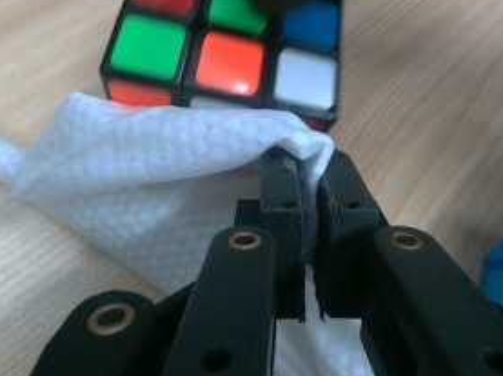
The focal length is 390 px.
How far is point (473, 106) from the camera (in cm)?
17.8
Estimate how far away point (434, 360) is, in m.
0.049
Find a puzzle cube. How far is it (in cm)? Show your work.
Pixel: (231, 48)
Edges: (117, 19), (339, 48)
Size in the image = √((339 - 117)² + (48 - 19)²) = 224 px
Actual size ≈ 5.6 cm
Distance from the camera = focal length · actual size / size in the image = 390 · 5.6 / 224 = 9.8 cm
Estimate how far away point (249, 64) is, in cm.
9.9
